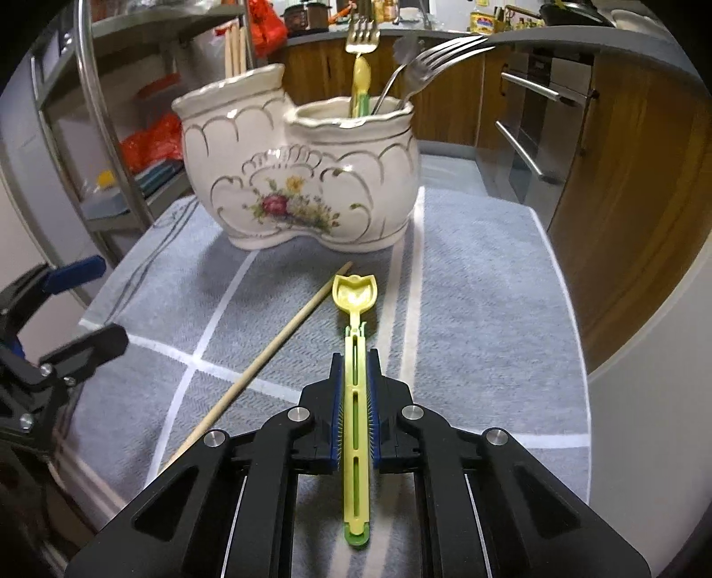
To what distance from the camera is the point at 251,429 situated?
0.120m

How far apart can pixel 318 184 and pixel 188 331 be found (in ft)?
0.425

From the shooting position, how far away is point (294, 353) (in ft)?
0.485

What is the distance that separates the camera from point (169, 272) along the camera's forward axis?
0.659 feet

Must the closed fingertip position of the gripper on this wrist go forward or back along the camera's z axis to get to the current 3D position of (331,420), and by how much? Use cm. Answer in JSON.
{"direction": "back", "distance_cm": 5.2}

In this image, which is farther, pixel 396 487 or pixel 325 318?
pixel 325 318

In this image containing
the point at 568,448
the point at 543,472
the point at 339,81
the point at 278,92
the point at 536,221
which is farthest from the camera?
the point at 339,81

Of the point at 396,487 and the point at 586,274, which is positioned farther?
the point at 586,274

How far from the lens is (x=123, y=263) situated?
22.2cm

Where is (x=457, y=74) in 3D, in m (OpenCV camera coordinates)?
(0.528, -1.154, 1.022)

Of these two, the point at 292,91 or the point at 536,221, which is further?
the point at 292,91

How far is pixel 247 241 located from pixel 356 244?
88 mm

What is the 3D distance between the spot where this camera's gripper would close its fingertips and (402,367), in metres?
0.024

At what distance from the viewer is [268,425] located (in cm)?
7.2

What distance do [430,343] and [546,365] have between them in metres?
0.073

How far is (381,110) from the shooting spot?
162 mm

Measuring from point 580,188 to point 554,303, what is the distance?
44.2cm

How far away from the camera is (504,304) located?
157 mm

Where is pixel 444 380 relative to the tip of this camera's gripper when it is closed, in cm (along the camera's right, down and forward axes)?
(4.4, 0.8, 0.1)

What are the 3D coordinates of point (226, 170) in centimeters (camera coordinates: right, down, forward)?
(-8.1, -7.7, 14.4)

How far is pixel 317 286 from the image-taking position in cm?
17.8

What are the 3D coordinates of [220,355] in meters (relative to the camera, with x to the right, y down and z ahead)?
(-0.083, 0.038, 0.149)

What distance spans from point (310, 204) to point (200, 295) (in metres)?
0.107

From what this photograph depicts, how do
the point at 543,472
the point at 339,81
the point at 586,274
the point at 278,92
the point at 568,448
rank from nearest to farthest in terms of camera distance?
1. the point at 543,472
2. the point at 568,448
3. the point at 278,92
4. the point at 586,274
5. the point at 339,81

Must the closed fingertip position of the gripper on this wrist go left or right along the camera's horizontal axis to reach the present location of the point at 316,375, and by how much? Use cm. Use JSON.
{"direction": "left", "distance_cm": 2.2}

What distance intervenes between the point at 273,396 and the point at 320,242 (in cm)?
12.0

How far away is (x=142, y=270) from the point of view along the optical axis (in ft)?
0.679
